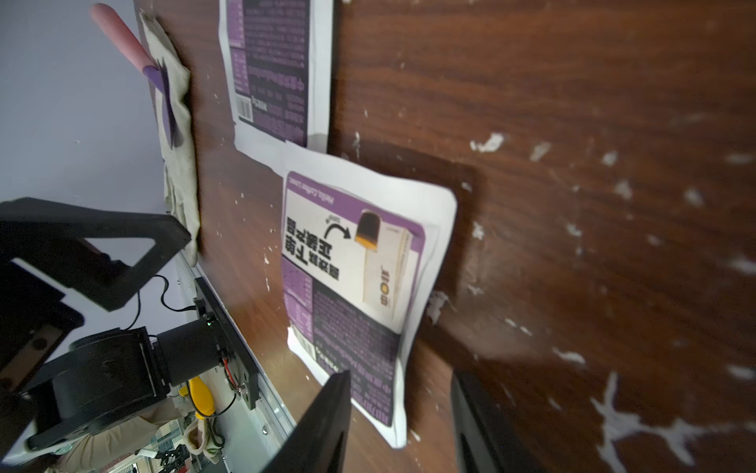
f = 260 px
Question: Find how much the cloth at (179, 171) is above or below the end effector axis, per the wrist camera. In inches, please.
Answer: up by 0.6

